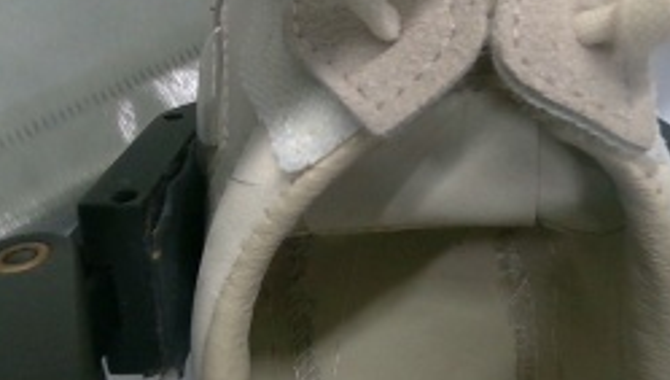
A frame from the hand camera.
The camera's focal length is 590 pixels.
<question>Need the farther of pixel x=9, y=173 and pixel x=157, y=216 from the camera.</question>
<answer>Pixel x=9, y=173.</answer>
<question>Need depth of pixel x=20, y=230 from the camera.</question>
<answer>Approx. 0.148 meters.</answer>
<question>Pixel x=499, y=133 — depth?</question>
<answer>Approx. 0.070 meters.</answer>
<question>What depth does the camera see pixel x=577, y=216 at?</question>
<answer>Approx. 0.074 meters.</answer>
